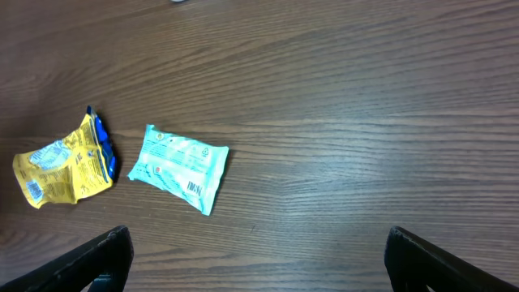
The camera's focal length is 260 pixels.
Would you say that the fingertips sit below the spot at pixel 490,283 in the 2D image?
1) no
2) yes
1)
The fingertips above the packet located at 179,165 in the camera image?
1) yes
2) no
2)
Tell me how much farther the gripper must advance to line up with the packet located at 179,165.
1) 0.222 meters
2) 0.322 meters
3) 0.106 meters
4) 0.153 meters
1)
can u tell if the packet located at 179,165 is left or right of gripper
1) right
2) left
2)
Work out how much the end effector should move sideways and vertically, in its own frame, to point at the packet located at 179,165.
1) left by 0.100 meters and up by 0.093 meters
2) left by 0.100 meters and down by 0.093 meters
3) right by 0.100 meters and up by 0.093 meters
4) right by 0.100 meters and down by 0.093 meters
2)
